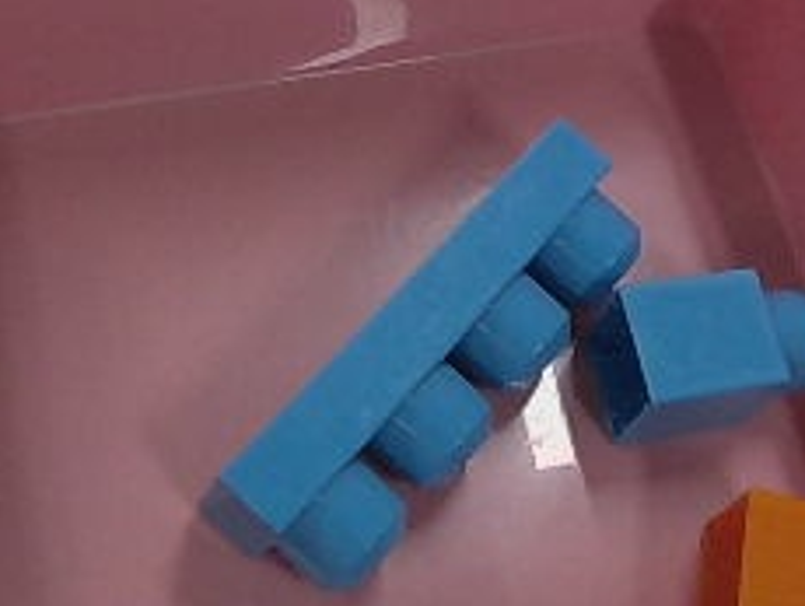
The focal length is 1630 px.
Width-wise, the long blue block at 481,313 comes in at 36 millimeters.
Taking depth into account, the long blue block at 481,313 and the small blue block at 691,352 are 52 millimeters apart.
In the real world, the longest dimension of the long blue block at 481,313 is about 120 millimeters.
